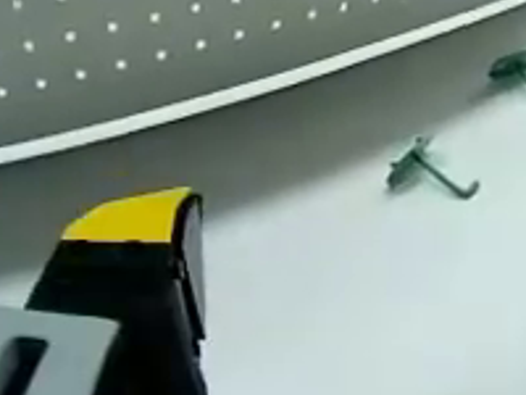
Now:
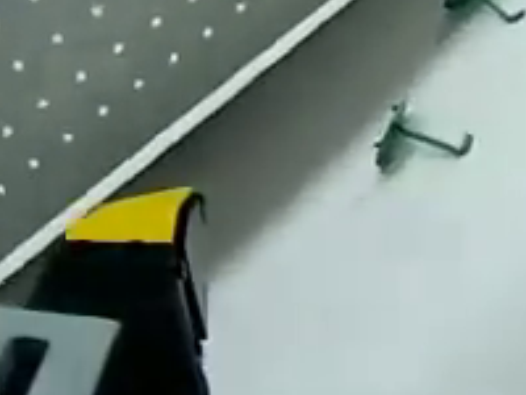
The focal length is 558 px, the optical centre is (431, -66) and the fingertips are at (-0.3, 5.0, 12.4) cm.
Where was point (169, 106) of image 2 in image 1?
[185, 85]
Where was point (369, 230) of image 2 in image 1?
[370, 238]
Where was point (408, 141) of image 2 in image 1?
[421, 171]
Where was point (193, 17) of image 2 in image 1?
[231, 16]
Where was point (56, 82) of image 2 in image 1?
[88, 24]
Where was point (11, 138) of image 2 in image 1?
[30, 53]
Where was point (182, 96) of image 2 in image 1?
[200, 80]
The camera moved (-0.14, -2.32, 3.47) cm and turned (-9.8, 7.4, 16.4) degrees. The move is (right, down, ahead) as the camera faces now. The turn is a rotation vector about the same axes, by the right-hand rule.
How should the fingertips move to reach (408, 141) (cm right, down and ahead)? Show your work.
Match in image 1: (421, 171)
Lens distortion: too large to triangulate
Depth by eye ~ 28.4 cm
Right of the camera ~ -1.2 cm
Down from the camera ~ 11.1 cm
Offset = (right, down, depth) - fingertips = (-1.2, 11.1, 28.4) - (-0.3, 5.0, 12.4) = (-0.9, 6.1, 16.0) cm
Between the fingers? no
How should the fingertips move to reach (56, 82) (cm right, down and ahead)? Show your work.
Match in image 1: (88, 24)
Lens distortion: too large to triangulate
Depth by eye ~ 22.4 cm
Right of the camera ~ -18.6 cm
Down from the camera ~ 7.4 cm
Offset = (right, down, depth) - fingertips = (-18.6, 7.4, 22.4) - (-0.3, 5.0, 12.4) = (-18.3, 2.4, 10.0) cm
Between the fingers? no
